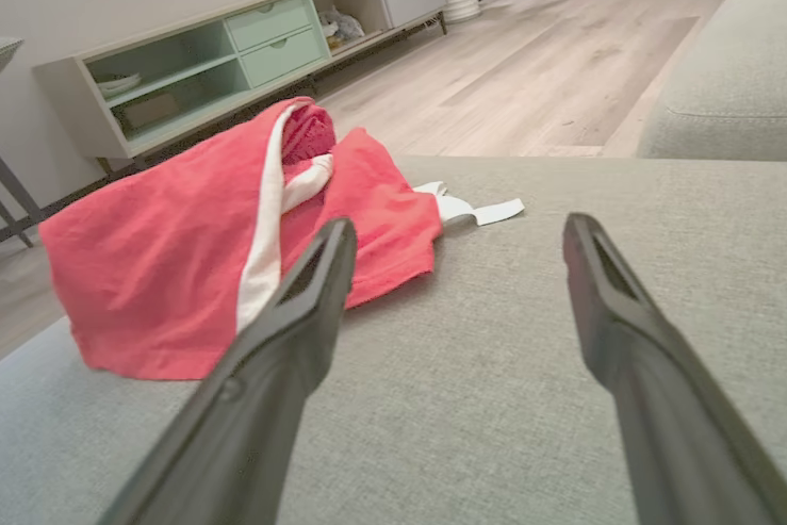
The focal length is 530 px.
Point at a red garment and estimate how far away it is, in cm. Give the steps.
Pixel: (175, 247)
Endpoints: (71, 318), (396, 168)
Size in pixels = √((396 − 71)² + (318 − 168)²) = 358 px
Real size ≈ 22.8 cm
Depth = focal length × real size ÷ size in pixels = 530 × 22.8 ÷ 358 = 33.8 cm
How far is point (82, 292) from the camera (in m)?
0.312
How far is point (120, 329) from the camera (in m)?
0.315
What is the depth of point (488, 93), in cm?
191.9
